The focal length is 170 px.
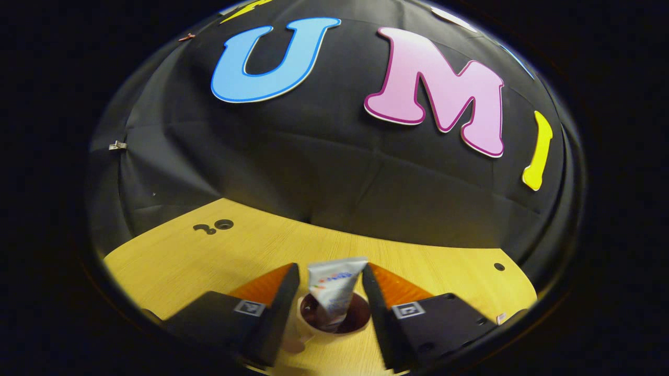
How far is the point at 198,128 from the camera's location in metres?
0.328

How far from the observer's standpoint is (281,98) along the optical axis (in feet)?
0.906

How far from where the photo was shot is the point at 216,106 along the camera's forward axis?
0.965 feet

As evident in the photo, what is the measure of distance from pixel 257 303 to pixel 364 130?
320mm

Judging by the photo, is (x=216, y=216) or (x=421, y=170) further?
(x=216, y=216)

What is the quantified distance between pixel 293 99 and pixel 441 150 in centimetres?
31.7

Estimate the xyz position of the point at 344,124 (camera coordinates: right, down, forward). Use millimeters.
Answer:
(20, -148, 292)

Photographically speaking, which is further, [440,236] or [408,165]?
[440,236]

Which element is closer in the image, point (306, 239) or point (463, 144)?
point (463, 144)

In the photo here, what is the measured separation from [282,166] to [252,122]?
0.457ft

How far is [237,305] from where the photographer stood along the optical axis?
0.199 feet

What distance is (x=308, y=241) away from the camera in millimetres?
376

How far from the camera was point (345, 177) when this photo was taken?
1.159 ft

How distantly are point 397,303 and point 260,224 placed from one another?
400 mm

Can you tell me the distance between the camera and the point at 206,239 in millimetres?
283

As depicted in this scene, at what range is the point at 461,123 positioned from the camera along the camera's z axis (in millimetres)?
237

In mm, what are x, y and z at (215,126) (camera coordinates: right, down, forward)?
(-313, -201, 327)

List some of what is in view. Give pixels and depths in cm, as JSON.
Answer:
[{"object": "beige handled cup", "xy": [334, 319], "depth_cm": 12.6}, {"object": "white toothpaste tube", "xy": [334, 290], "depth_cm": 12.5}]
